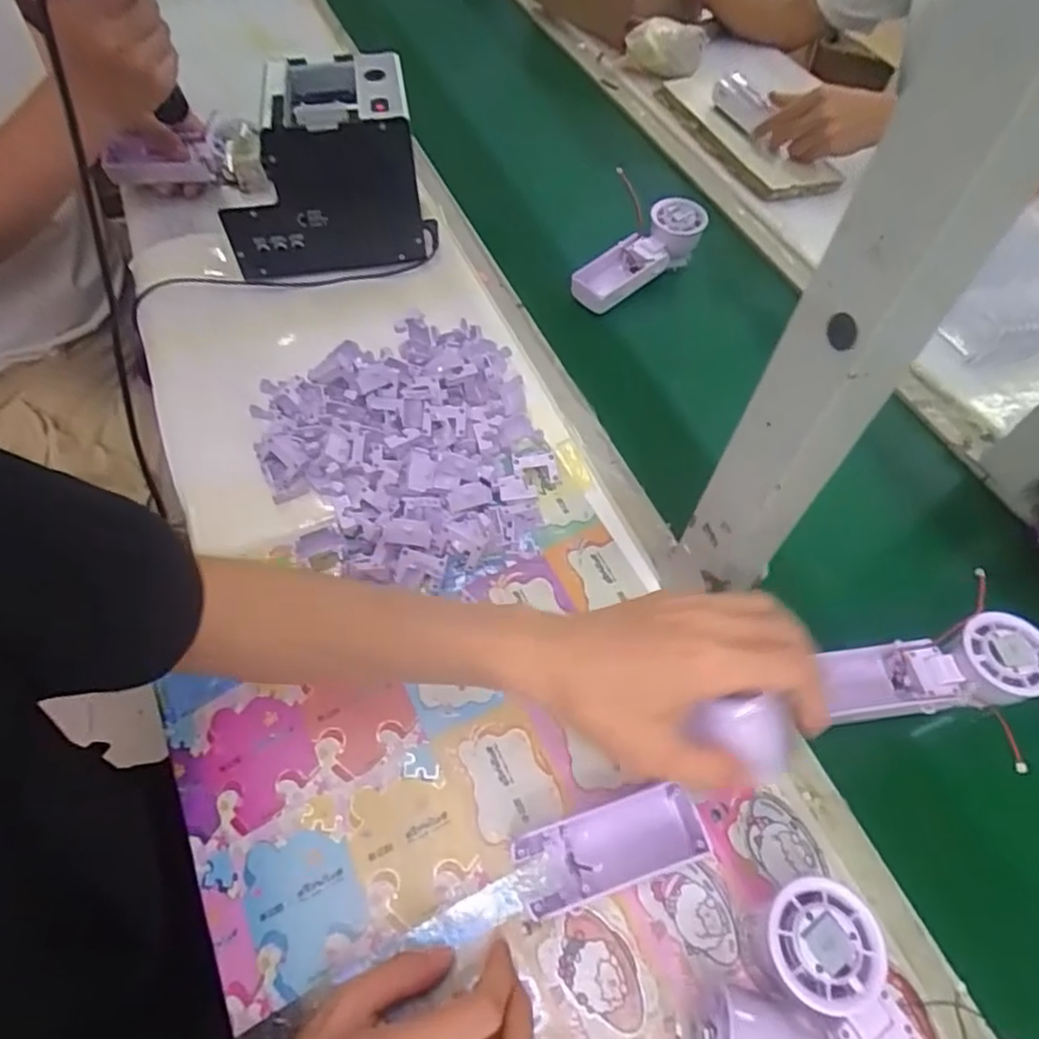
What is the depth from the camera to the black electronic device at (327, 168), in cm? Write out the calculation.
Opposite edges: (327, 59), (327, 282)
Real size parallel to the image plane ≈ 22.4 cm
Apparent size = 282 - 59 = 223 px
Focal length ≈ 670 px
Depth = focal length · real size / apparent size = 670 · 22.4 / 223 = 67.3 cm
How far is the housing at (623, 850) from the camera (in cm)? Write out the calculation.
Opposite edges: (516, 865), (690, 799)
Real size parallel to the image plane ≈ 11.0 cm
Apparent size = √((690 - 516)² + (865 - 799)²) = 186 px
Depth = focal length · real size / apparent size = 670 · 11.0 / 186 = 39.6 cm
